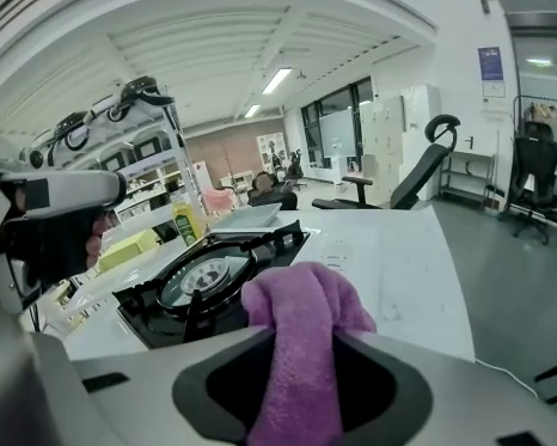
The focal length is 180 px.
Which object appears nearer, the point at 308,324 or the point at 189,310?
the point at 308,324

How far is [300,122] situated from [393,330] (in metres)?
5.968

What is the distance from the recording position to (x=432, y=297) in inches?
6.62

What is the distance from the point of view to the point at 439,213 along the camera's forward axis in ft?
5.713

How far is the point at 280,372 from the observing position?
67mm

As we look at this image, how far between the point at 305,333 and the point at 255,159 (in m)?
5.983

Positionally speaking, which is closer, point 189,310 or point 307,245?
point 189,310

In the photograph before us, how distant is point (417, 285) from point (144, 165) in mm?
1560

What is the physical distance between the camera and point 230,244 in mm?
275

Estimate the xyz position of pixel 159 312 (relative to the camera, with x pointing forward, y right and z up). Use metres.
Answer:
(0.179, -0.140, -0.099)

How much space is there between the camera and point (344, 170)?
4.263 metres

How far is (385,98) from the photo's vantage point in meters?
2.250

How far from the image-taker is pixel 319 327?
7.6 centimetres

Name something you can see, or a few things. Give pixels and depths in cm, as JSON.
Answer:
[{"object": "cloth", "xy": [300, 328], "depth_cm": 7.6}, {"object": "stove", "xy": [206, 273], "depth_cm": 23.8}]

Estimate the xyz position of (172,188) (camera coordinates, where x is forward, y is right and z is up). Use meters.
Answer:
(0.407, -0.252, 0.084)

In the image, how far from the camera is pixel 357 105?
11.834ft

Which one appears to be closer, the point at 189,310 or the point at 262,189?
the point at 189,310

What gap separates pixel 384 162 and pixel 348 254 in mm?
3221
